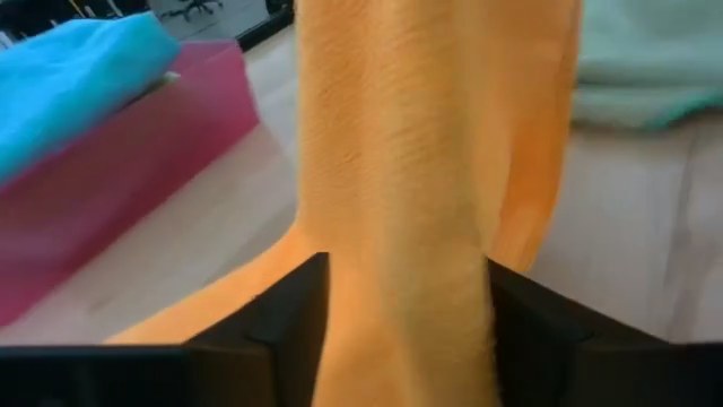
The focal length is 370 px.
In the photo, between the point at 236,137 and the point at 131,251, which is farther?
the point at 236,137

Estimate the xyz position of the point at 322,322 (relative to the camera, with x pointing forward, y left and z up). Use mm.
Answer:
(94, 11, -30)

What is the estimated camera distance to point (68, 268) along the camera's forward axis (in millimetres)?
227

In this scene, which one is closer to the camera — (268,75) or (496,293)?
(496,293)

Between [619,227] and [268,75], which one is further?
[268,75]

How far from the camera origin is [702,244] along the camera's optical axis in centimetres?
14.1

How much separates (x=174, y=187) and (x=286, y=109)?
0.394 feet

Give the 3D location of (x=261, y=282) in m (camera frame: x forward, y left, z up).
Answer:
(0.172, 0.048, -0.035)

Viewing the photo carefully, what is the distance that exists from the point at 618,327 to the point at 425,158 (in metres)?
0.051

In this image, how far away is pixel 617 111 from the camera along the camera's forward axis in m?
0.201

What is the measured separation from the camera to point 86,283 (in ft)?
0.728

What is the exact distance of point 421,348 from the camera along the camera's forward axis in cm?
9.0

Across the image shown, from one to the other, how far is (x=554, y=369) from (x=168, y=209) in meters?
0.262

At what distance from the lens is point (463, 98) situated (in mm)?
90

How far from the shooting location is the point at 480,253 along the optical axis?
0.294ft

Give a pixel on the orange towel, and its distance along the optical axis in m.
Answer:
(407, 284), 0.090 m

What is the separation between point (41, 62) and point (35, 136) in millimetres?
75

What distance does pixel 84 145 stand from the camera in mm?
219
